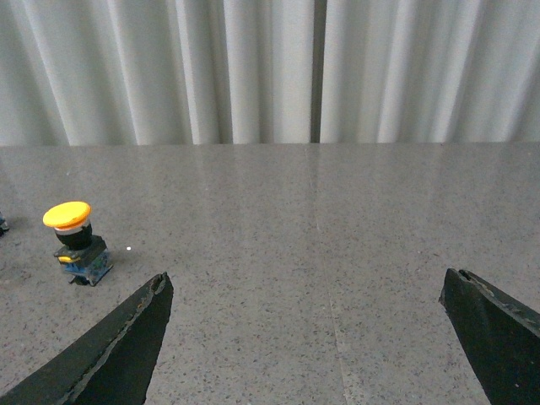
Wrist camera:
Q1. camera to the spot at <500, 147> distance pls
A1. Approximately 66.2 cm.

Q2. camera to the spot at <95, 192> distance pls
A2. Approximately 51.1 cm.

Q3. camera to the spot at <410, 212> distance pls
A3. Approximately 45.0 cm.

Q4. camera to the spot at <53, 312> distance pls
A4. Approximately 30.3 cm.

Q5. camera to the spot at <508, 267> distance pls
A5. Approximately 35.1 cm.

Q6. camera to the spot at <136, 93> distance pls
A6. Approximately 65.7 cm.

